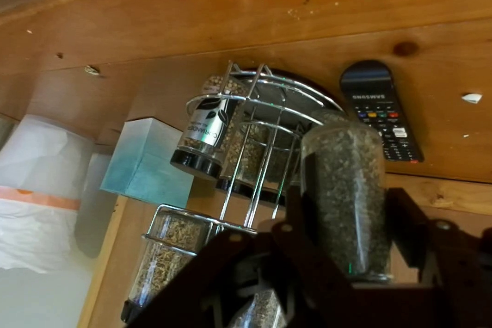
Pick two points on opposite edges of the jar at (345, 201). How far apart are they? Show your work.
True size ≈ 3.2 cm
Opposite edges: (314, 204), (383, 199)
Size in pixels = √((383 − 314)² + (204 − 199)²) = 69 px
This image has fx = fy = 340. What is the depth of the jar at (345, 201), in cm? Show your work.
Distance = focal length × true size ÷ size in pixels = 340 × 3.2 ÷ 69 = 15.8 cm
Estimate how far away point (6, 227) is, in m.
0.674
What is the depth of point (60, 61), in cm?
40.7
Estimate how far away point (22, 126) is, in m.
0.730
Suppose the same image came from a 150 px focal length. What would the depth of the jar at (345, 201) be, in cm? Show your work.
Distance = focal length × true size ÷ size in pixels = 150 × 3.2 ÷ 69 = 7.0 cm
